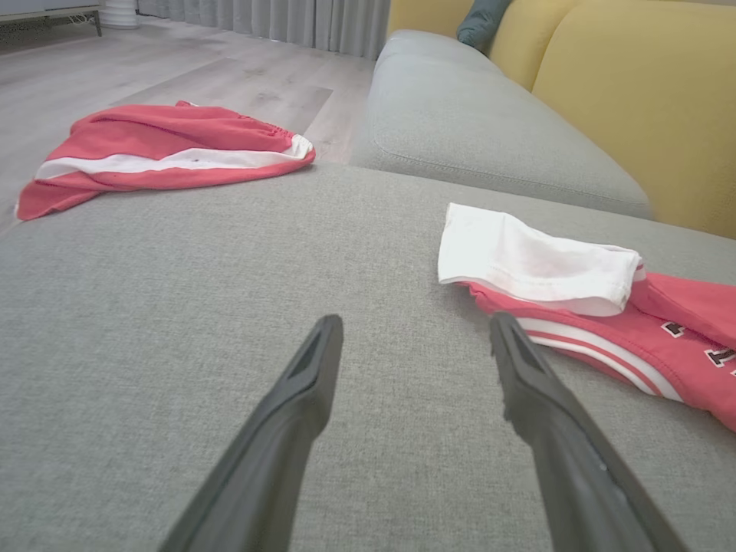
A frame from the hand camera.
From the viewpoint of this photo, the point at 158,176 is 33.7 cm away.
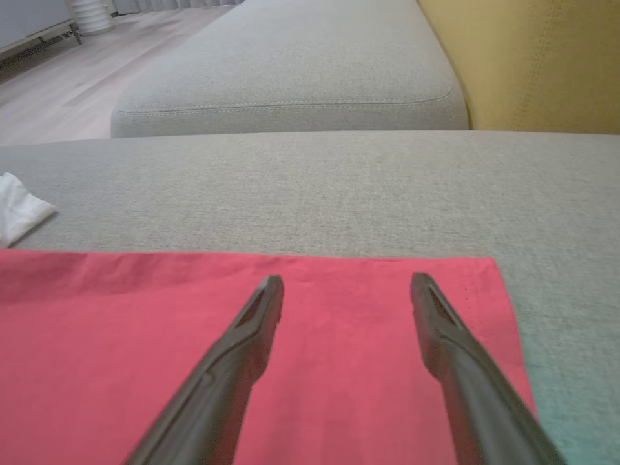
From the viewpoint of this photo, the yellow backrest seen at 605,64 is 30.4 cm away.
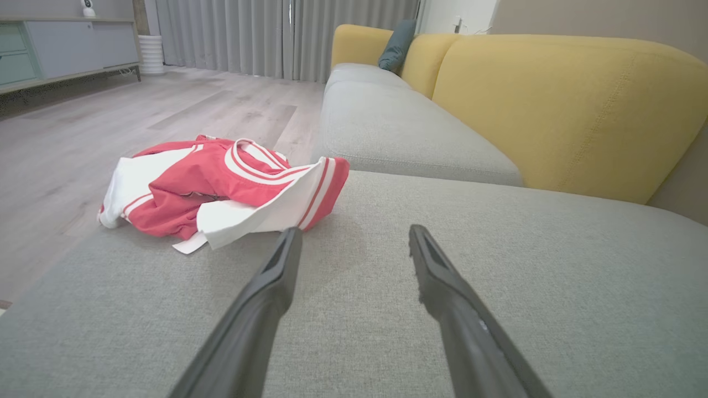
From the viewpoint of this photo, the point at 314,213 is 28.6 cm away.
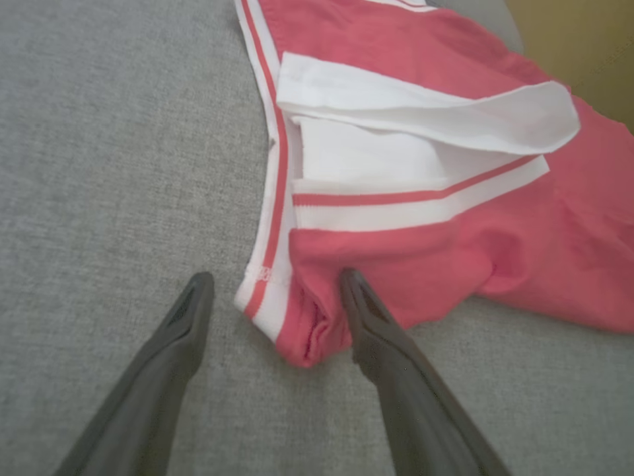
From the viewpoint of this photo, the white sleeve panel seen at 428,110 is 14.1 cm away.
